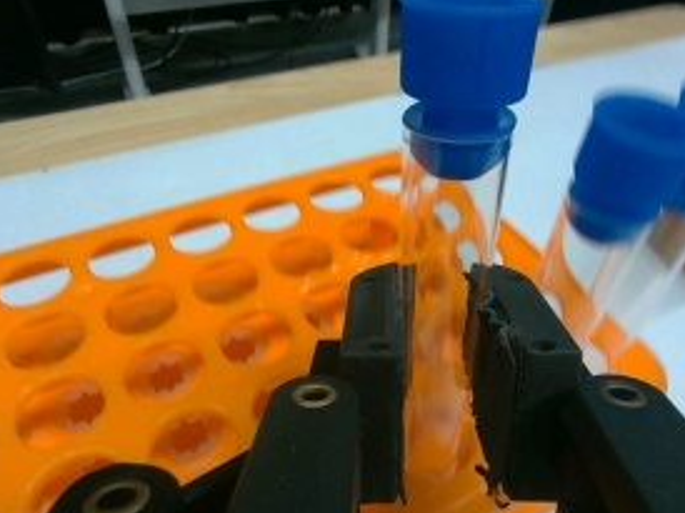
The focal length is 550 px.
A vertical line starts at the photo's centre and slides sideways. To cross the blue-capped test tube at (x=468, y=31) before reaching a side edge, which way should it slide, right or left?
right
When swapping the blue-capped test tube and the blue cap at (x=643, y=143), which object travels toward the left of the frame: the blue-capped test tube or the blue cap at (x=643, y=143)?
the blue cap
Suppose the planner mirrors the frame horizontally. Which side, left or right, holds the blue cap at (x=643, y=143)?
left
